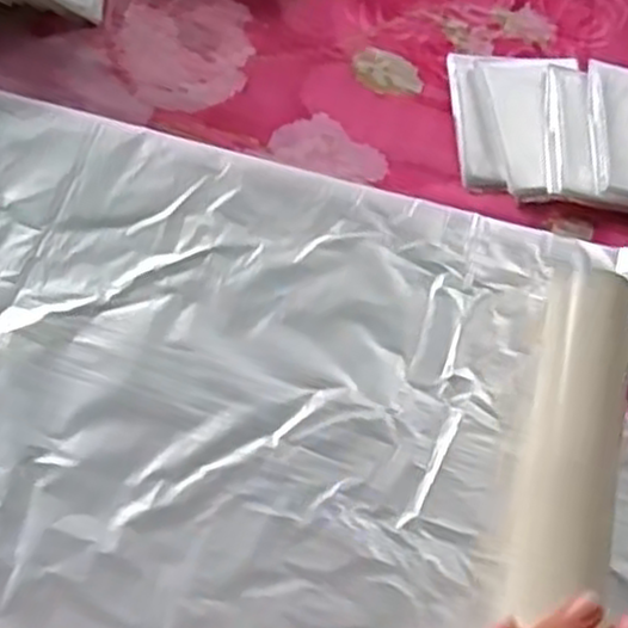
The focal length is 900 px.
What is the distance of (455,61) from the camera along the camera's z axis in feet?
1.60

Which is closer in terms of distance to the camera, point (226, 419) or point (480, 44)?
point (226, 419)

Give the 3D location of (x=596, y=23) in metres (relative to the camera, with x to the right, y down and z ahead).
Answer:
(0.168, -0.173, 0.508)

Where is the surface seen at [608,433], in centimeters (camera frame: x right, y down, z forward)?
(12.5, 5.1, 37.4)

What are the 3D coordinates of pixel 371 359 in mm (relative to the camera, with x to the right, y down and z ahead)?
(27, 21, 419)

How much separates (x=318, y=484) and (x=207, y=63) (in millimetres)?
236

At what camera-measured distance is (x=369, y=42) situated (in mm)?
501

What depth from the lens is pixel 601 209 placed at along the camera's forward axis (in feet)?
1.48

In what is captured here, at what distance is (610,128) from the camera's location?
456mm

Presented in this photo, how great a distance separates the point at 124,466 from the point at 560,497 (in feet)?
0.60

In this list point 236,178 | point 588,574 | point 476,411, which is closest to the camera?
point 588,574

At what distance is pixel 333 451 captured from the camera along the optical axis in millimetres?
401

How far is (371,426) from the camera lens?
40.5 cm

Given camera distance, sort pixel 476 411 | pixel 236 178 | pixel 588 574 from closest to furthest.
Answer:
1. pixel 588 574
2. pixel 476 411
3. pixel 236 178

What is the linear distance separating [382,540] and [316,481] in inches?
1.47

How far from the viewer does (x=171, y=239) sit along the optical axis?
1.460ft

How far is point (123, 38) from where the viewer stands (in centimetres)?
49.8

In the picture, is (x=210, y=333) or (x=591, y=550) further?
(x=210, y=333)

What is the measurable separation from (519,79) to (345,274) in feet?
0.50

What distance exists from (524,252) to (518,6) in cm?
17.3

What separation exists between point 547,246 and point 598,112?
0.283 ft

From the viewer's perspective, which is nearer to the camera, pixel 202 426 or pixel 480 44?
pixel 202 426

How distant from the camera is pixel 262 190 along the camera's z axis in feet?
1.50
